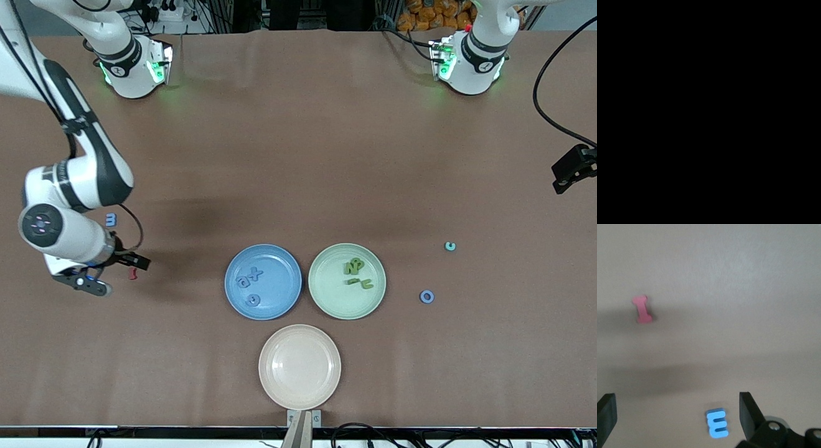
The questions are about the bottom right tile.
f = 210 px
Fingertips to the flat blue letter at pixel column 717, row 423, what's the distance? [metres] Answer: 0.140 m
